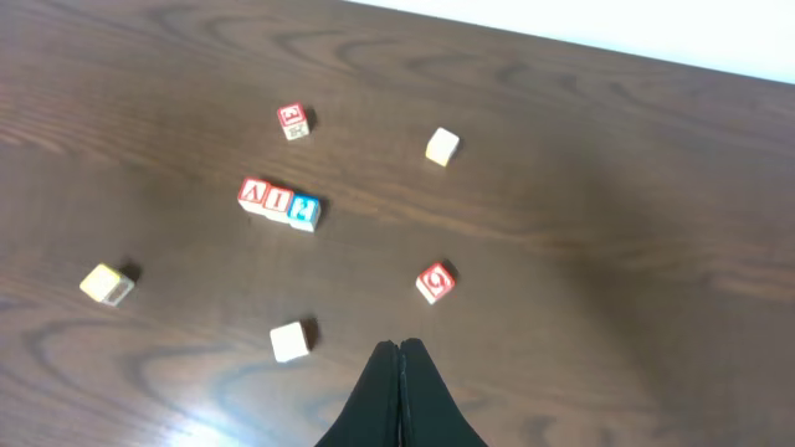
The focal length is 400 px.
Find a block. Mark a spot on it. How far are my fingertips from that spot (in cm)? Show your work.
Where the fingertips would meet: at (392, 369), depth ~ 9.5 cm
Block: at (106, 284), depth ~ 42.2 cm
Forward = object depth - fingertip depth = 42.2 - 9.5 = 32.7 cm
Right of the fingertips ~ -30.3 cm
Down from the fingertips ~ 3.2 cm
Straight-line distance = sqrt(forward**2 + right**2 + down**2) = sqrt(32.7**2 + (-30.3)**2 + 3.2**2) = 44.7 cm
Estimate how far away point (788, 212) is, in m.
0.521
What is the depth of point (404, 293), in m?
0.463
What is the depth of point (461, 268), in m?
0.476
